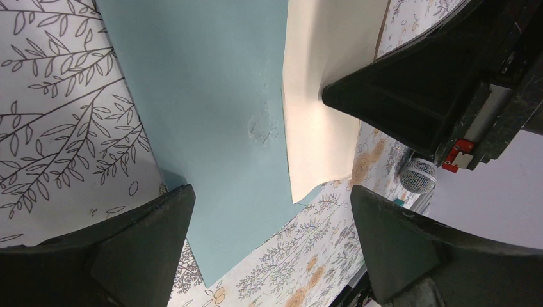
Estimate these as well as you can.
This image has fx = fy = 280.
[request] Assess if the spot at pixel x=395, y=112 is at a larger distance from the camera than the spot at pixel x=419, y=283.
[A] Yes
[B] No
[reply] A
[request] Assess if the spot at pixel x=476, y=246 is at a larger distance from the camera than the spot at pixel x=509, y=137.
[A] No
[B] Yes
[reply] A
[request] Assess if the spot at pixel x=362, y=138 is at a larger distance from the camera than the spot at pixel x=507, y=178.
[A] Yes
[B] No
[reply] B
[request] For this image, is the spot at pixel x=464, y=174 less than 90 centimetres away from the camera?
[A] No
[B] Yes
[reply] B
